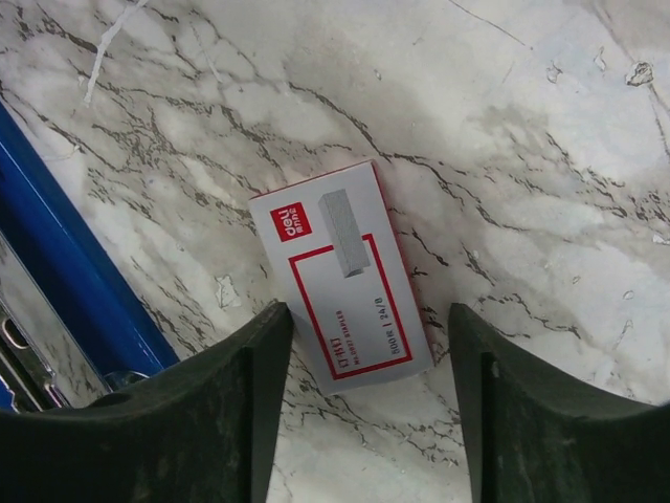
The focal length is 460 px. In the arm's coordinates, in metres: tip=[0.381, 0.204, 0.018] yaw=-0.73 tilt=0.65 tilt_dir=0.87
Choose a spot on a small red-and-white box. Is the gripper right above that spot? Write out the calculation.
Small red-and-white box: at (319, 219)
Going straight down, the gripper lands at: (372, 311)
Offset right in the image ≈ -0.014 m
Offset up in the image ≈ 0.033 m
Image right, in the arm's axes = (cos(yaw), sin(yaw)) = (cos(-0.73), sin(-0.73)) = (0.745, -0.667)
Image up, in the arm's axes = (-sin(yaw), cos(yaw)) = (0.667, 0.745)
Move = offset right × image right + offset up × image up = -0.014 × (0.745, -0.667) + 0.033 × (0.667, 0.745) = (0.012, 0.034) m
New position = tip + move = (0.381, 0.204) + (0.012, 0.034) = (0.393, 0.238) m
Distance to move = √(0.012² + 0.034²) = 0.036 m
Lined up (within 0.02 m)? 0.036 ≥ 0.02, so no
